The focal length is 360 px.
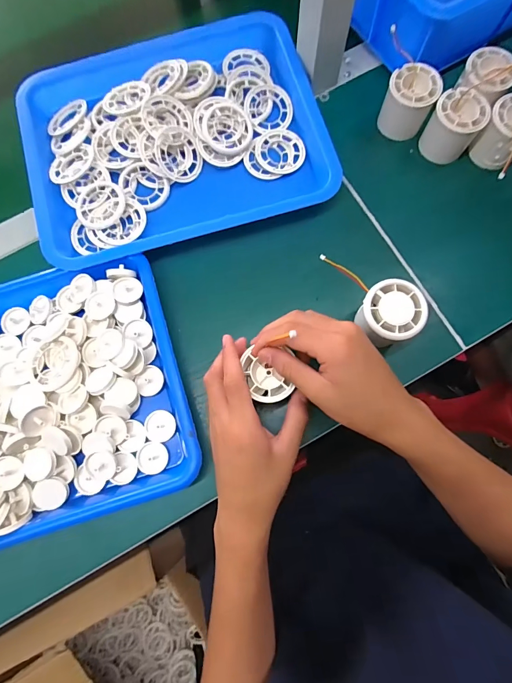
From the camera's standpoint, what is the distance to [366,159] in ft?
1.472

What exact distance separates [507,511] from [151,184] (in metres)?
0.484

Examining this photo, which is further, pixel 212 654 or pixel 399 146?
pixel 399 146

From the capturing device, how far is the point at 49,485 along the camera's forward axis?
339 millimetres

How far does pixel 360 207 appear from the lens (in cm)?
41.2

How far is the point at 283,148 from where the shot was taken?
0.423 meters

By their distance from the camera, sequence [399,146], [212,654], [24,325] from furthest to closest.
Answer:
1. [399,146]
2. [24,325]
3. [212,654]

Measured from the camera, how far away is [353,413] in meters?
0.281

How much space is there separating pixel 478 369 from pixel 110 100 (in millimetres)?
860

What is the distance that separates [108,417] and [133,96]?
374 mm

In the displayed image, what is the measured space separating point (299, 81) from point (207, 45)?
14.0 centimetres

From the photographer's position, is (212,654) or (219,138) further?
(219,138)

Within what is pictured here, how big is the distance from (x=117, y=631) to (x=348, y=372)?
882 millimetres

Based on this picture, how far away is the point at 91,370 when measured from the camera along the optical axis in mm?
370

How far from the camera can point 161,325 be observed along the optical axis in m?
0.366

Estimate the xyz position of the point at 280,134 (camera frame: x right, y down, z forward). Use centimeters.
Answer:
(2.8, -24.3, 42.1)

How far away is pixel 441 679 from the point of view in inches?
9.36

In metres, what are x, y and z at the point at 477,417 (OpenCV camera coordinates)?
(0.462, 0.159, 0.745)

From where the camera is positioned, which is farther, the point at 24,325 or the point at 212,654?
the point at 24,325

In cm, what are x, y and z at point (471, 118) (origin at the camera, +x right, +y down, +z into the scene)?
(22.6, -23.4, 37.6)

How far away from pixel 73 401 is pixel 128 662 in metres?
0.785

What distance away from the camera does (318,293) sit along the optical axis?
448mm

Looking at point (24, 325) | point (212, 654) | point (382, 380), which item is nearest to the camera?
point (382, 380)
